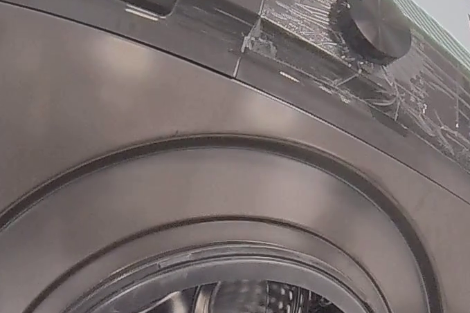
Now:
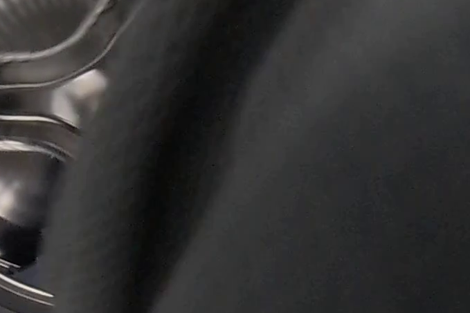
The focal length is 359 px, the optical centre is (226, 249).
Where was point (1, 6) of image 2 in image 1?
hidden
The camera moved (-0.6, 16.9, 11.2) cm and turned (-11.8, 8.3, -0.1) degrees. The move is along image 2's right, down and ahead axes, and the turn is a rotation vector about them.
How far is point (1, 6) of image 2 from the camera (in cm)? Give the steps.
In image 1: hidden, so can't triangulate
Estimated depth ~ 31.8 cm
